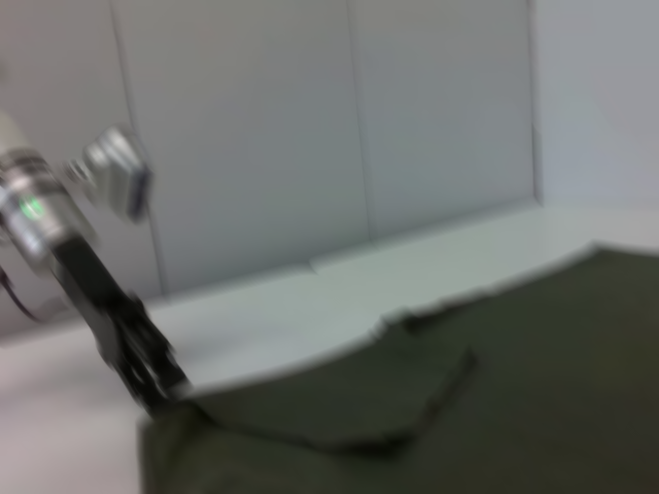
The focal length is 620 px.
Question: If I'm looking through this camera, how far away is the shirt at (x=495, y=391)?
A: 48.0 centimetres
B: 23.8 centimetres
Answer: A

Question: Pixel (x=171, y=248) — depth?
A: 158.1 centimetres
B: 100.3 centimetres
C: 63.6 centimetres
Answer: B

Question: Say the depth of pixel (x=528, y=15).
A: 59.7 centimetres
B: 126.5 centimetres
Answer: B

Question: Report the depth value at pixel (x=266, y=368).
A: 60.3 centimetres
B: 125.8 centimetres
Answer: A

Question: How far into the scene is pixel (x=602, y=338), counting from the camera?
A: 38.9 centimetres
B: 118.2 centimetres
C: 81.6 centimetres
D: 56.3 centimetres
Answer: D

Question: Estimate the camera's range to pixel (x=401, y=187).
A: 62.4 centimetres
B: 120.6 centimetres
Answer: B

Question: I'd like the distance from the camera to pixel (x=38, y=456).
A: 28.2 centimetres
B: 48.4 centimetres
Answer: B

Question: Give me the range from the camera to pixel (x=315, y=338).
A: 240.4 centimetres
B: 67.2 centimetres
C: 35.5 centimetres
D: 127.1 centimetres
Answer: B

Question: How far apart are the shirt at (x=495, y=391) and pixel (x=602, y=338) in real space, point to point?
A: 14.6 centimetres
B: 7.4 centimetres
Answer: A

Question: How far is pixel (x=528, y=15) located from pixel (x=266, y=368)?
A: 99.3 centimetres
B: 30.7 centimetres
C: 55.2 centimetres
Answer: A

